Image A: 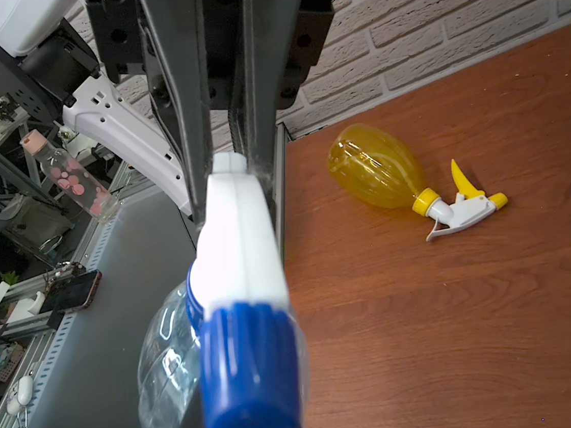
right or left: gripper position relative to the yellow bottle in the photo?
left
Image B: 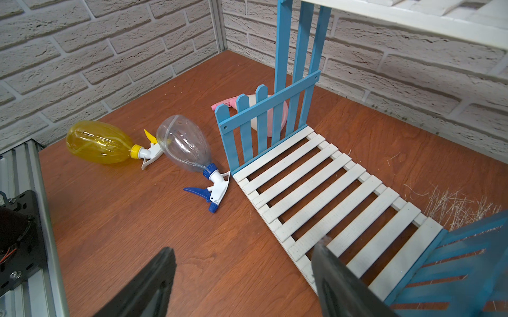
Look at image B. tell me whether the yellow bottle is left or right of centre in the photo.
left
